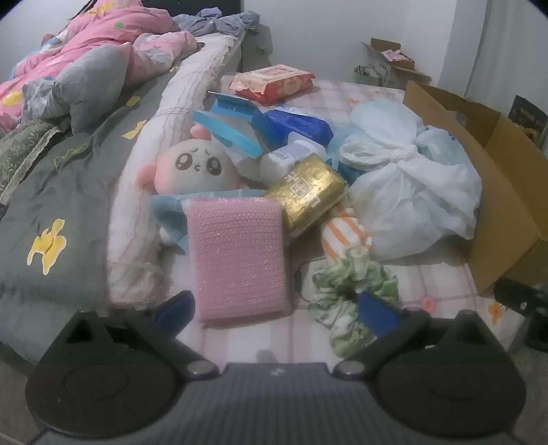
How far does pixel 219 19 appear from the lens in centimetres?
111.1

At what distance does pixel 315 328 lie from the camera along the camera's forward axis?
0.743 ft

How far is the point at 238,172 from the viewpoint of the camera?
0.960 feet

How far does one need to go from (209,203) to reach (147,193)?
4.05 inches

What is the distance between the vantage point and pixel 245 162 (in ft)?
0.912

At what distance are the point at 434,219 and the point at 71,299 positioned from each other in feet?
1.190

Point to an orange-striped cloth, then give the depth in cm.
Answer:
[344,233], 24.3 cm

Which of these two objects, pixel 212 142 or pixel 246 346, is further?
pixel 212 142

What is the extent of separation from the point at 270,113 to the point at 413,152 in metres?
0.248

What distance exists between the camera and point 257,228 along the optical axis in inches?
8.57

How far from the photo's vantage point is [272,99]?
0.512m

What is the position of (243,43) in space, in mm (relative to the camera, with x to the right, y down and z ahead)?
(-284, -1491, 1559)

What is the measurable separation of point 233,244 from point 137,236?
0.102 meters

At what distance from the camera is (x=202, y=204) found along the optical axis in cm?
20.9

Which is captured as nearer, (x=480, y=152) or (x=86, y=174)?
(x=480, y=152)

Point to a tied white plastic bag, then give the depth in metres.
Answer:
[411, 185], 0.236 metres

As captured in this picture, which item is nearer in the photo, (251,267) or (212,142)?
(251,267)

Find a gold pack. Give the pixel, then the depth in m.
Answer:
[308,193], 0.243 m

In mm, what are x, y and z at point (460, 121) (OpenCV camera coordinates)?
(402, -257, 424)

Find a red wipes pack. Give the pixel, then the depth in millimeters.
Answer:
(272, 82), 483 millimeters

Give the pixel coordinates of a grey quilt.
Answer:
[58,192]

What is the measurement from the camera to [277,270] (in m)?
0.221

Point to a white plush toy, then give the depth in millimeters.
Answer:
[197,168], 257 millimeters
